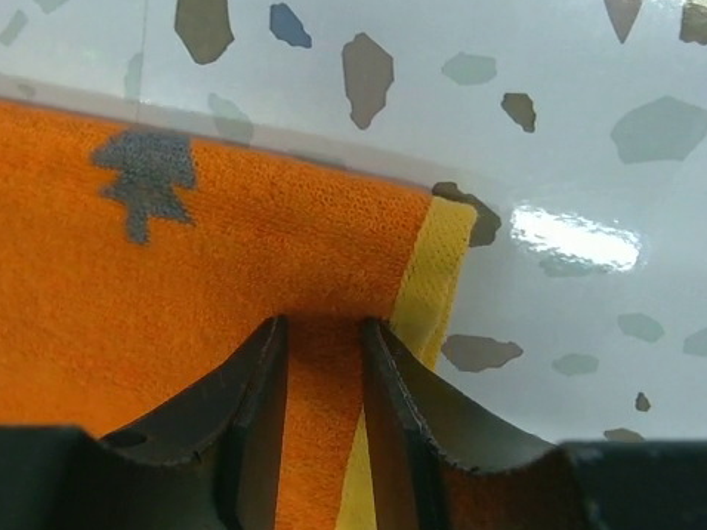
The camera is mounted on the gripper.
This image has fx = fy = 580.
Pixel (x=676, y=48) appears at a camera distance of 12.3 cm.
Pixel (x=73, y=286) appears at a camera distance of 15.7 cm.
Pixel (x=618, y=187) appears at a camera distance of 13.6 cm.
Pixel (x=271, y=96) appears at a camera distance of 13.9 cm.
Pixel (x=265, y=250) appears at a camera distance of 14.2 cm.
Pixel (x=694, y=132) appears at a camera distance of 12.9 cm.
